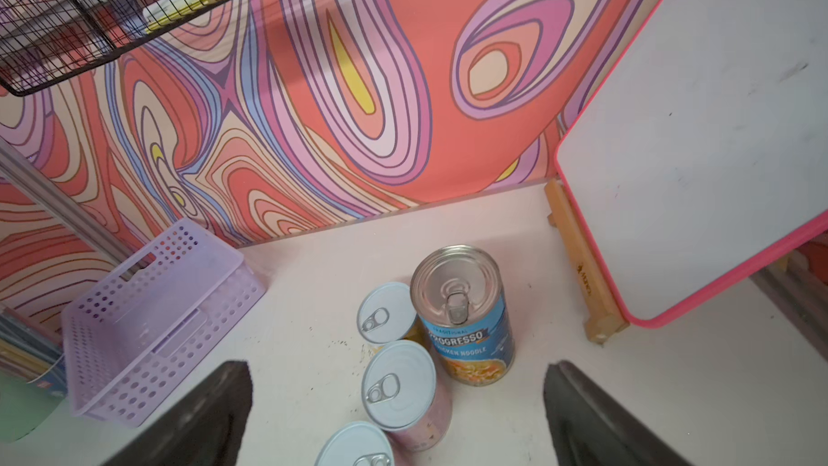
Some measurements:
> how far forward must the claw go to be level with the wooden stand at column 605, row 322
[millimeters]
140 millimeters.
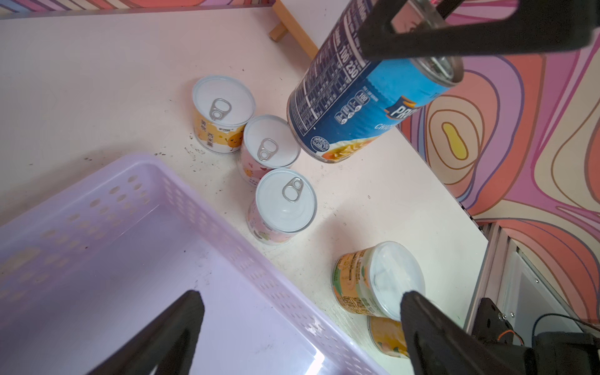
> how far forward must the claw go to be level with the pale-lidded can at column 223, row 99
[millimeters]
214 millimeters.
